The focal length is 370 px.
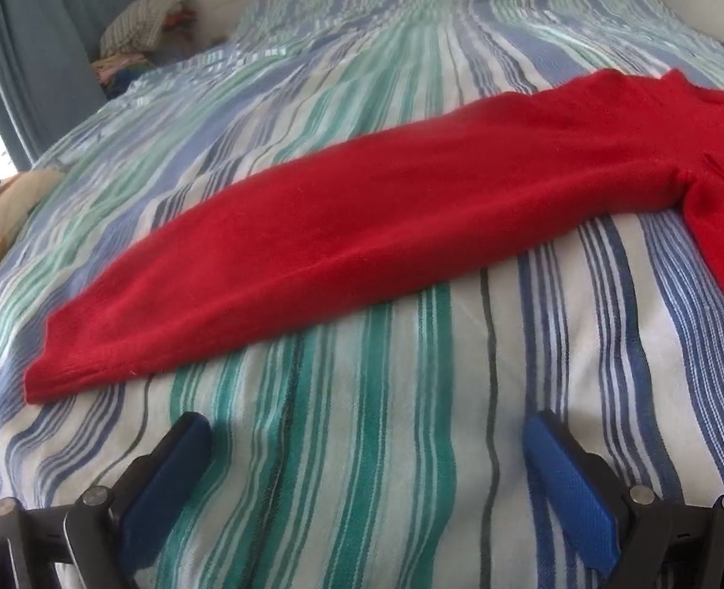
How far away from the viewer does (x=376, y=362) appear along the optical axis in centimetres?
10.8

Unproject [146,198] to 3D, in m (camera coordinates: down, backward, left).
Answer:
(-0.067, -0.224, 0.149)

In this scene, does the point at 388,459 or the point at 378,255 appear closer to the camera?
the point at 388,459

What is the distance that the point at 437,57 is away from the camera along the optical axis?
1.052 feet

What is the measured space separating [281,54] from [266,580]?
0.637 meters

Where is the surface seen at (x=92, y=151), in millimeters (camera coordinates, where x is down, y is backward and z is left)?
(-205, -401, 379)

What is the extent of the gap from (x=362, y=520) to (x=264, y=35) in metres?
1.291

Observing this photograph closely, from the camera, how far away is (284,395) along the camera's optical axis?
0.106 metres

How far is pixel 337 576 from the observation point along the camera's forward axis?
0.231ft

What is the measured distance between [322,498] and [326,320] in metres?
0.057

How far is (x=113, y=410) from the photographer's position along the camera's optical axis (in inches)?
4.38

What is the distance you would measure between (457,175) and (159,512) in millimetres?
163

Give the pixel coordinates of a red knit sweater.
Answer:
(431, 210)

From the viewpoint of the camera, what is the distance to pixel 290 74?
0.377 metres

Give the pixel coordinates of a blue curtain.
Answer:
[43,10]

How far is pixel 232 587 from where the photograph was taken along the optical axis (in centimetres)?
7.0

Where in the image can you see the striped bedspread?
(346, 484)

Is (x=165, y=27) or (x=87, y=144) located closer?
(x=87, y=144)

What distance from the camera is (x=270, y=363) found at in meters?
0.115
